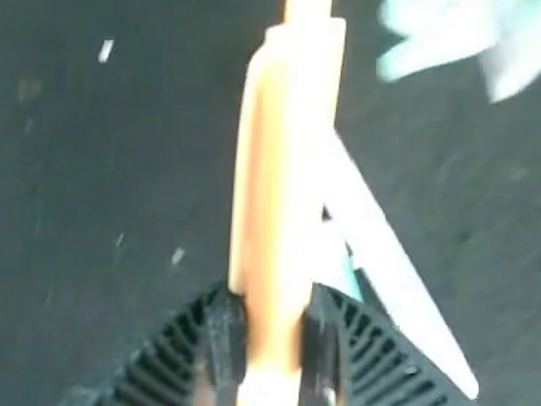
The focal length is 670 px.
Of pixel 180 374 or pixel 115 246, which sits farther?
pixel 115 246

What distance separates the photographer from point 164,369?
10.9 centimetres

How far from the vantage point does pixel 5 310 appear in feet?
0.748

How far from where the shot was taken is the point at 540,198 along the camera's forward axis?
0.843 ft

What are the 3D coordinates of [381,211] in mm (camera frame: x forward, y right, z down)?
(247, 41, 3)

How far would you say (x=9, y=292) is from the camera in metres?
0.228

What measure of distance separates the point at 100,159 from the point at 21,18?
0.052 meters

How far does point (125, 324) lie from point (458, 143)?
0.455 ft

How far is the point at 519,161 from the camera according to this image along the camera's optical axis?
10.06 inches

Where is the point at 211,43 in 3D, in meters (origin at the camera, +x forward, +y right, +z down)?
(0.240, -0.021, -0.056)

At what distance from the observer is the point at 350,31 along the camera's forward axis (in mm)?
247

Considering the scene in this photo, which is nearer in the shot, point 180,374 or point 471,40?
point 180,374

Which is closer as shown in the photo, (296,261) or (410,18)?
(296,261)

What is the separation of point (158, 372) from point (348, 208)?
14.5 cm

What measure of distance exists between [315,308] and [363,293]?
118mm

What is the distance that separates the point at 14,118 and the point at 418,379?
6.85 inches

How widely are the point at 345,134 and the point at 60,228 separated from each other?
0.105m

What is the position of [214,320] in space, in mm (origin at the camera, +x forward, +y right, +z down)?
(125, -10, 22)

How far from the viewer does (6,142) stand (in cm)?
22.9

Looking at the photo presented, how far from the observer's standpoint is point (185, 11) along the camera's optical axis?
9.38 inches

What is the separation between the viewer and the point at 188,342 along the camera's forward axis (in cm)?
11.8
